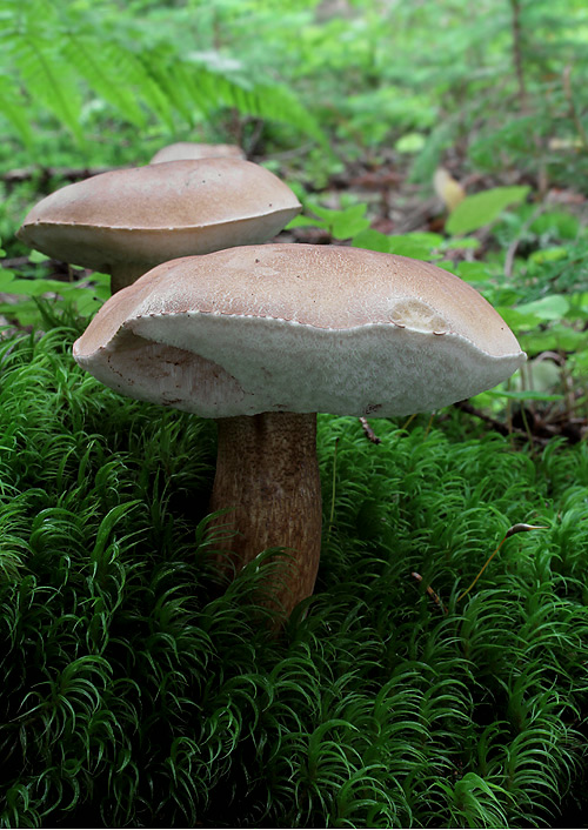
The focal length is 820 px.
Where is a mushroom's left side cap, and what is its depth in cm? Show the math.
Position in the image: (160, 213)
Endpoints: (17, 234), (294, 196)
Size in pixels = √((294 − 17)² + (234 − 196)²) = 280 px
Real size ≈ 9.4 cm
Depth = focal length × real size / size in pixels = 820 × 9.4 / 280 = 27.5 cm
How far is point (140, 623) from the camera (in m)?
0.244
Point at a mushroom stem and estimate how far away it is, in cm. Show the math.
Position in the image: (272, 495)
Endpoints: (258, 415), (291, 610)
Size in pixels = √((291 − 258)² + (610 − 415)²) = 198 px
Real size ≈ 6.2 cm
Depth = focal length × real size / size in pixels = 820 × 6.2 / 198 = 25.7 cm
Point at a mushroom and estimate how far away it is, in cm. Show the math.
Position in the image: (293, 367)
Endpoints: (106, 385), (512, 335)
Size in pixels = √((512 − 106)² + (385 − 335)²) = 409 px
Real size ≈ 10.6 cm
Depth = focal length × real size / size in pixels = 820 × 10.6 / 409 = 21.3 cm
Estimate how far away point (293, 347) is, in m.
0.198
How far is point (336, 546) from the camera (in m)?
0.289
